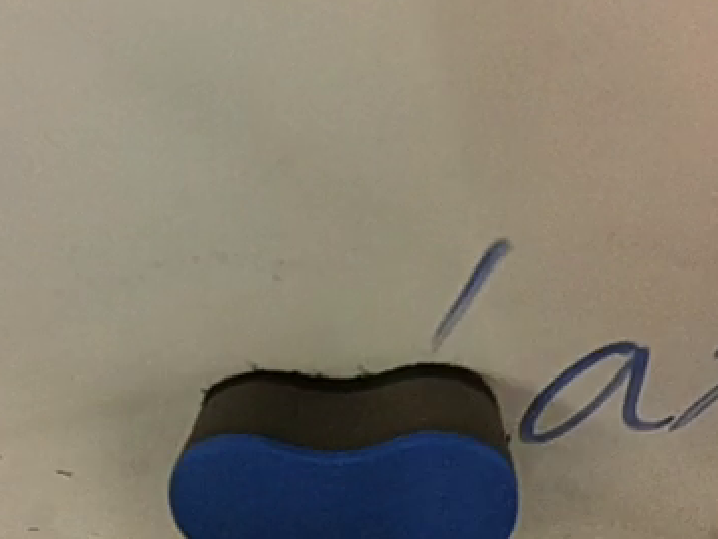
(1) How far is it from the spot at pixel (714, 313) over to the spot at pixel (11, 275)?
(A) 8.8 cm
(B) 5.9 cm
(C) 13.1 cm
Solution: (A) 8.8 cm
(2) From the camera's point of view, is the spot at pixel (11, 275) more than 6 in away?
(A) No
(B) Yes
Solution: (A) No
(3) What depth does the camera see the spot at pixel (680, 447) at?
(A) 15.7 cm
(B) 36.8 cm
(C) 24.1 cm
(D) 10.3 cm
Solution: (D) 10.3 cm
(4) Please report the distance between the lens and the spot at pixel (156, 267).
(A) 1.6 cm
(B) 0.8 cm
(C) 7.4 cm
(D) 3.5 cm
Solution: (C) 7.4 cm
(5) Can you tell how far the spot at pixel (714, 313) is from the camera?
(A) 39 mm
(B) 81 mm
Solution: (B) 81 mm
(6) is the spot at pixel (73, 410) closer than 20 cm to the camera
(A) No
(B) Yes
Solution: (B) Yes
